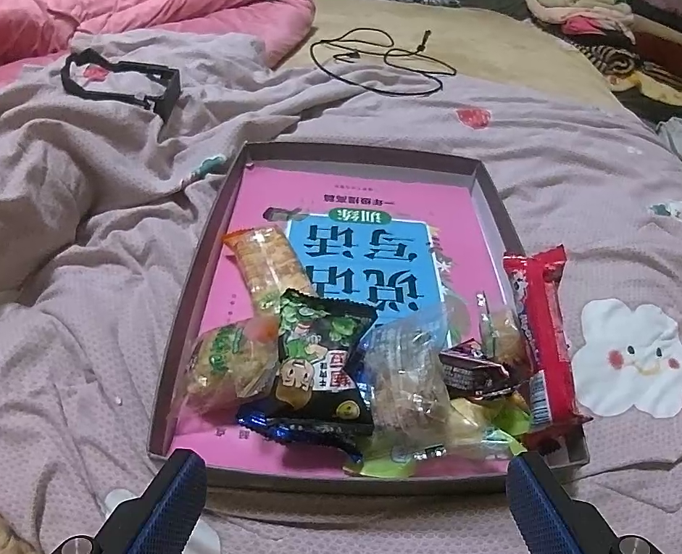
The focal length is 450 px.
From the lens, the snacks seen at x=371, y=370 is about 20.7 centimetres away.
The tray seen at x=197, y=304 appears at a camera distance of 26.9 centimetres.
The straight-line distance between the snacks seen at x=371, y=370 and the tray seen at x=197, y=304 is 12.4 centimetres.
In this image, the depth of the spot at pixel x=24, y=410 is roughly 21.5 centimetres.
